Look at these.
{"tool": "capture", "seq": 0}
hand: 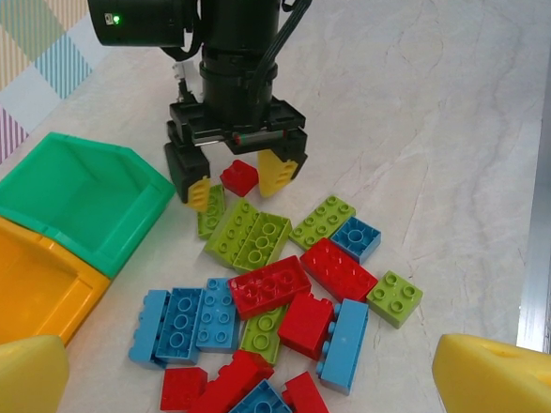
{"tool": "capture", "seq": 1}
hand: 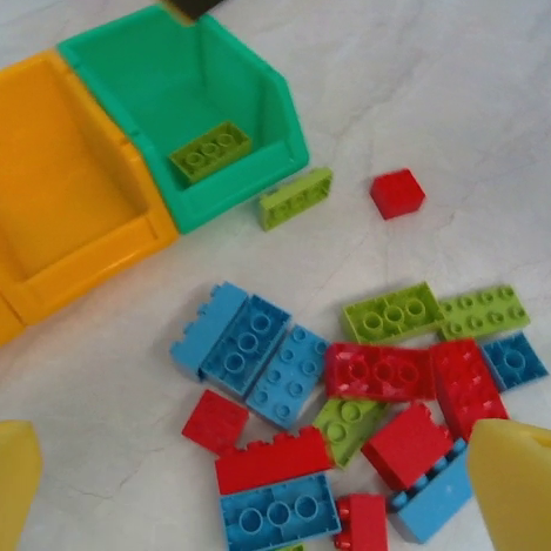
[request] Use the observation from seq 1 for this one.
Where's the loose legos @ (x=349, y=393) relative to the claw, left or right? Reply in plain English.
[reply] From what I can see, right.
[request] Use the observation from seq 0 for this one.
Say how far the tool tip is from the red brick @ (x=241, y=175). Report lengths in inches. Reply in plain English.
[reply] Around 12.9 in, I'd say.
